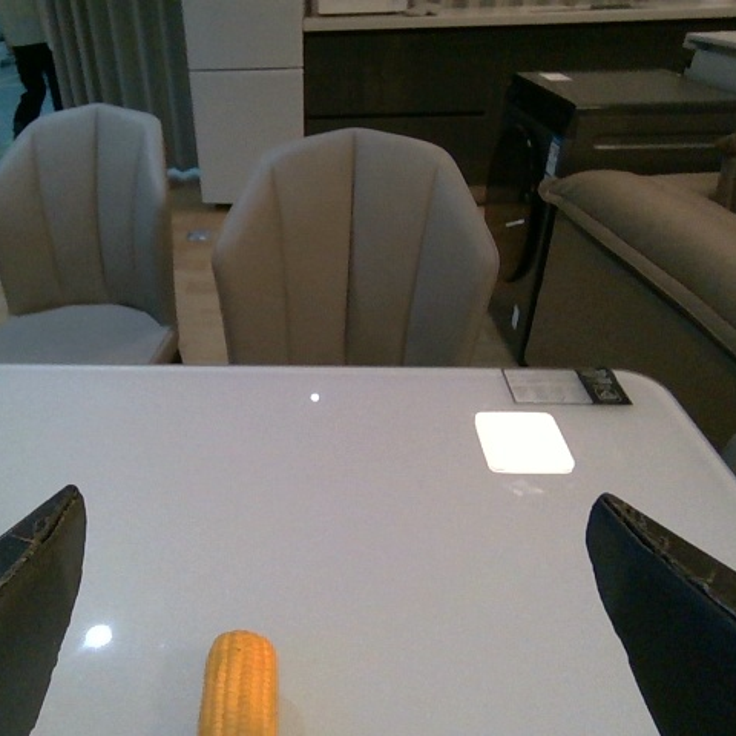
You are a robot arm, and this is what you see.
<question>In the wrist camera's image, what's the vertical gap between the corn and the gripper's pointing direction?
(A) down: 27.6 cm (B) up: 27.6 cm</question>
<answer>(A)</answer>
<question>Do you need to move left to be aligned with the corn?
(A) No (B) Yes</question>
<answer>(B)</answer>
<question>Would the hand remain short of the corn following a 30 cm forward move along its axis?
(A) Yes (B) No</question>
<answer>(B)</answer>
